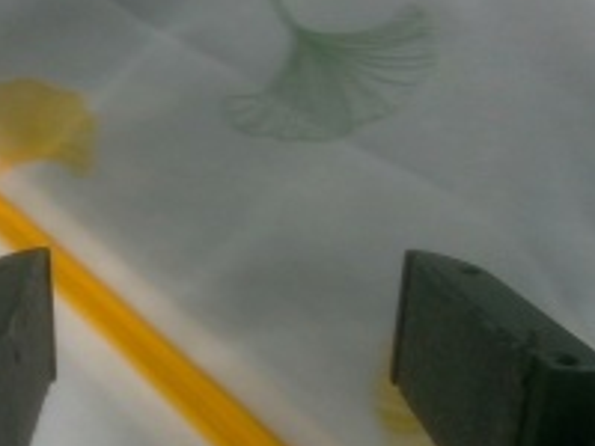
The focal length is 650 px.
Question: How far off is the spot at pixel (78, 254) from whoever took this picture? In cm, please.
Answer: Around 18.6 cm.

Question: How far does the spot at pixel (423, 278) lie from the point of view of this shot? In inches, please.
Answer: Around 4.1 in.

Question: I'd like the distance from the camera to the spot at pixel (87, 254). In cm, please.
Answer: Around 18.6 cm.

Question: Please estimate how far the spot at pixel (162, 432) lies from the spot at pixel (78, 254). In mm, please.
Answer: Around 60 mm.

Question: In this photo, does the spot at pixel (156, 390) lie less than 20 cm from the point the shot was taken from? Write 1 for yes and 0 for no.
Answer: 1

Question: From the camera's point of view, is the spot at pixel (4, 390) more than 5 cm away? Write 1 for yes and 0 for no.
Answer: 1

